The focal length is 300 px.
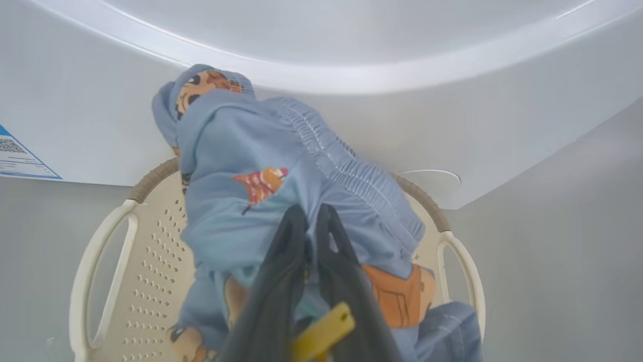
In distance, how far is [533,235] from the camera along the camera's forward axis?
43.8cm

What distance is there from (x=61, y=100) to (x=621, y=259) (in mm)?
706

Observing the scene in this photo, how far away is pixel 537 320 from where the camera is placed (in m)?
0.381

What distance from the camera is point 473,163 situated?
26.5 centimetres

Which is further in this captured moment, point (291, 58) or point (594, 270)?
point (594, 270)

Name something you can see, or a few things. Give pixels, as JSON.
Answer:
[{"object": "cloth", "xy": [246, 190]}, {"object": "basket", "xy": [110, 289]}]

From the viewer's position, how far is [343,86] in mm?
199

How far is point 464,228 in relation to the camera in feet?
1.389

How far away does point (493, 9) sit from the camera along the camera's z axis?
6.01 inches

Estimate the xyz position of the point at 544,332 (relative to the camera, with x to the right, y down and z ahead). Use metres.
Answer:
(0.277, 0.188, 0.375)

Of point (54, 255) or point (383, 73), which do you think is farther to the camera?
point (54, 255)

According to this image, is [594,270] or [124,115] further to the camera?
[594,270]

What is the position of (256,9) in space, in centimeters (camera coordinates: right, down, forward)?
(-3.5, -9.1, 15.1)

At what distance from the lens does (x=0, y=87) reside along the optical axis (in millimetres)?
172

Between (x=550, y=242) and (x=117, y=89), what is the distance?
1.810 ft

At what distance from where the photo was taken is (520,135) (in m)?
0.231

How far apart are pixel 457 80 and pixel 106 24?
21.2 centimetres

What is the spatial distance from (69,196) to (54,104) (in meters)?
0.206
